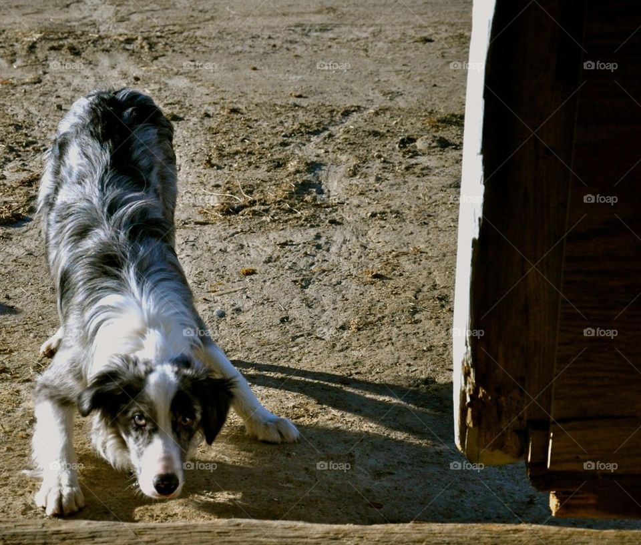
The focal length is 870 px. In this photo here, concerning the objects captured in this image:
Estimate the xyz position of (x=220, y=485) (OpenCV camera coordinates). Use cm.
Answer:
(-47, 100, 408)

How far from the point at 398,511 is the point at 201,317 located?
2.22 metres

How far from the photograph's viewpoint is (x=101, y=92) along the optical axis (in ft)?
18.2

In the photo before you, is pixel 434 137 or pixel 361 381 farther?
pixel 434 137

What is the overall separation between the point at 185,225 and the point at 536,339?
532cm

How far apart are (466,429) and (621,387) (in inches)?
13.3

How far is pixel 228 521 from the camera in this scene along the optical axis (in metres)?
2.18

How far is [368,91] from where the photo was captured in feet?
30.6

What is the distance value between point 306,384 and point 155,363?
150 centimetres

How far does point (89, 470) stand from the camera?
13.8 feet

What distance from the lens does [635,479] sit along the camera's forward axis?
1897 millimetres

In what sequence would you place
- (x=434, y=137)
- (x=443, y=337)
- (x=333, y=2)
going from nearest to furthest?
(x=443, y=337) → (x=434, y=137) → (x=333, y=2)

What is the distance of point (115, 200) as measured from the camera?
4.82 metres

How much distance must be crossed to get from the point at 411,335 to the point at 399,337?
86 mm

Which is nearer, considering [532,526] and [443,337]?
[532,526]

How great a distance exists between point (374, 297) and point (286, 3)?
275 inches

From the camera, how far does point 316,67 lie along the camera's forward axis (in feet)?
32.5

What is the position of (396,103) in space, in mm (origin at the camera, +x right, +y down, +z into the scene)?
(802, -1779, 9094)

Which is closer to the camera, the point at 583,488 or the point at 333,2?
the point at 583,488

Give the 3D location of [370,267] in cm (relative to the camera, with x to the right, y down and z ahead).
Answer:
(37, -4, 638)

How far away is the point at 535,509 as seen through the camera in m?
4.14

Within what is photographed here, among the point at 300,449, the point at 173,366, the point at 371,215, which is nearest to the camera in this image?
the point at 173,366

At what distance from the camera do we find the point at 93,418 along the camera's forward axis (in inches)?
158
